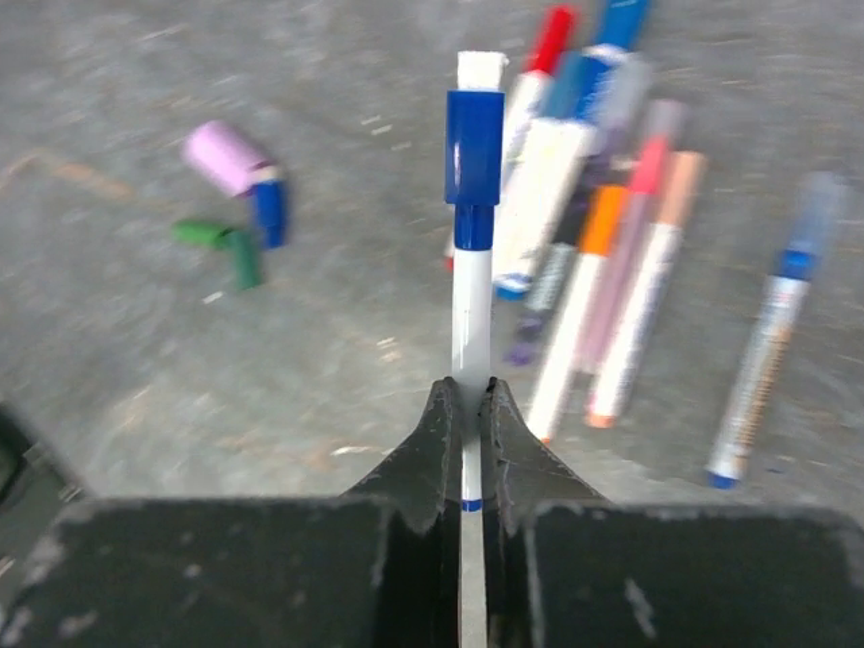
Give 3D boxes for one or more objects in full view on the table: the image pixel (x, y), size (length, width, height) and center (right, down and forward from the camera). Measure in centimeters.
purple marker cap: [216, 150], [4.5, 3.0, 1.7], [-10.4, -8.4, 30.9] cm

